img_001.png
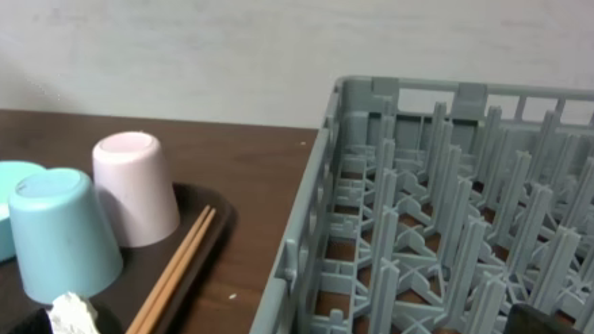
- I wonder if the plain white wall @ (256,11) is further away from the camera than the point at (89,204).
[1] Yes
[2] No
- 1
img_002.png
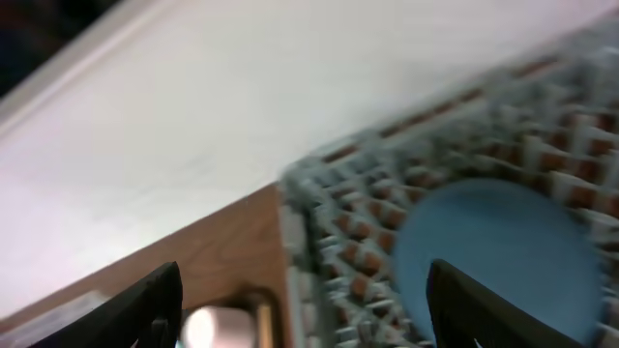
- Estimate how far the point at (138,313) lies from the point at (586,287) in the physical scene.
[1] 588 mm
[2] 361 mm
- 2
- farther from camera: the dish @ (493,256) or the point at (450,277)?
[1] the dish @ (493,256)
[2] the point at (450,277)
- 1
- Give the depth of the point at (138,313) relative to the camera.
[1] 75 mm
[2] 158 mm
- 1
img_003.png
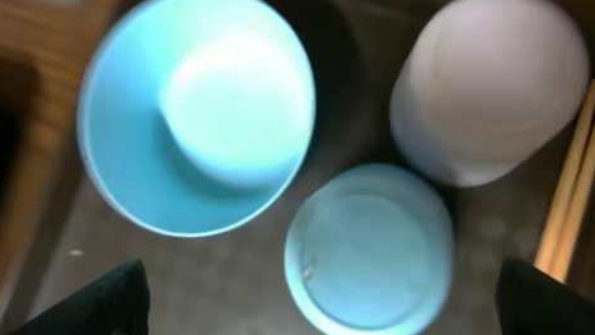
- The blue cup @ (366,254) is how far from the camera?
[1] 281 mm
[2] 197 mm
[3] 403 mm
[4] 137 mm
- 4
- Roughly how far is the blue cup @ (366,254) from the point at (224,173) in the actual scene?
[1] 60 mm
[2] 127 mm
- 2
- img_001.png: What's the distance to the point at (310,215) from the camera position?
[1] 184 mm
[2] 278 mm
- 2
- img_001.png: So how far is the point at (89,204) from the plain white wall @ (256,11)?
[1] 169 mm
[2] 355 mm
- 2
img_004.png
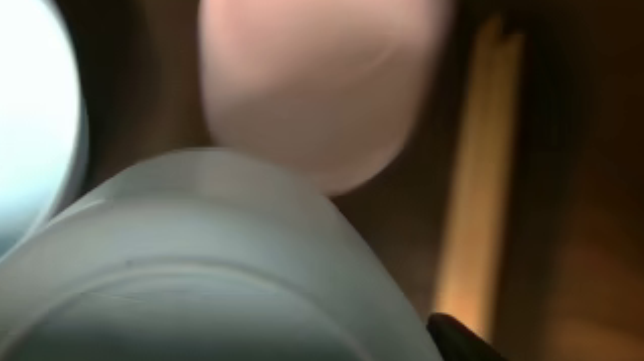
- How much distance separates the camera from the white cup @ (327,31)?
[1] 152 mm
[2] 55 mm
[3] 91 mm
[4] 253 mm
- 1
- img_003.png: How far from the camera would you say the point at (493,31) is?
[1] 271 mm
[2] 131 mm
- 2
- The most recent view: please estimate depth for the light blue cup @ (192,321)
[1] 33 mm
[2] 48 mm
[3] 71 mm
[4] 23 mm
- 3
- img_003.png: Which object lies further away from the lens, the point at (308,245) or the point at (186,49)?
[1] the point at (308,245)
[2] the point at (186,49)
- 2
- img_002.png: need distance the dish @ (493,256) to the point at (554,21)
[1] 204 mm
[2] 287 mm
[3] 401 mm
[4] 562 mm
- 3
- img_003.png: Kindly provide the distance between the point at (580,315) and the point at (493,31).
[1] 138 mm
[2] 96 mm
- 2
